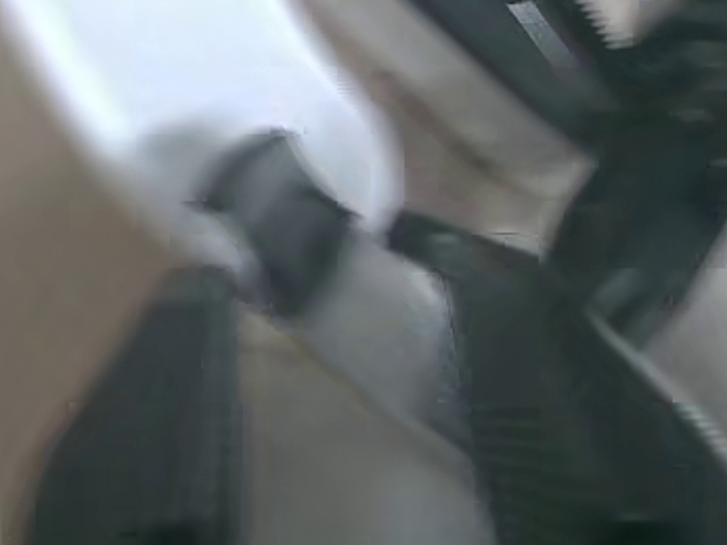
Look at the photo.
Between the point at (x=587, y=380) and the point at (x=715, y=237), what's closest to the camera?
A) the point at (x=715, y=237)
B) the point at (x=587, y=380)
B
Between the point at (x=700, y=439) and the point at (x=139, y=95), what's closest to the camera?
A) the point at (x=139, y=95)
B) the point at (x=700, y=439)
B
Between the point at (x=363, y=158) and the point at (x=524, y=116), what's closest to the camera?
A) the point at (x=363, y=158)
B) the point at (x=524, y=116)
A
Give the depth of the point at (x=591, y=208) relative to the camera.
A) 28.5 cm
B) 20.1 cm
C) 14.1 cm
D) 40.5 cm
B
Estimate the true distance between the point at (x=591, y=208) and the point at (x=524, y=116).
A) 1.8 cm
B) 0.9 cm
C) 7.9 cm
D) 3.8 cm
C
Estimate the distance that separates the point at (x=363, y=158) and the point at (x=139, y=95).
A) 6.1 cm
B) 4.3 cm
B
